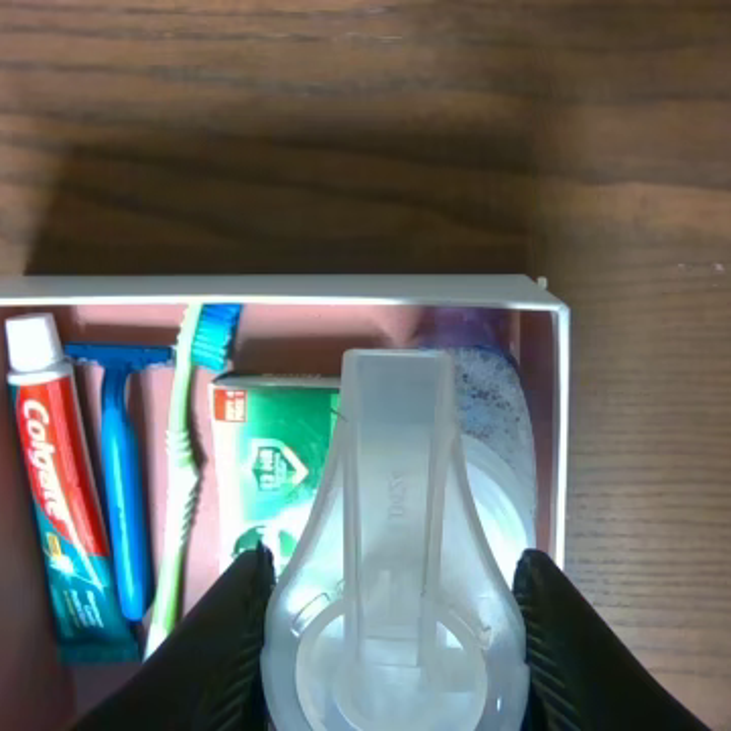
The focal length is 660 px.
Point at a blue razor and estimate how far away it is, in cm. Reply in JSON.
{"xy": [124, 358], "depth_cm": 24.1}
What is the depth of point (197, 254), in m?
0.243
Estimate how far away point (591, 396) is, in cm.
24.0
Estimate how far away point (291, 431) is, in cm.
22.0
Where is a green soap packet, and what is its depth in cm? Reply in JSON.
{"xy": [273, 409], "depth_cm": 22.1}
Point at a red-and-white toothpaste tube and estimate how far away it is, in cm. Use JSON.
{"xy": [98, 640], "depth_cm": 26.8}
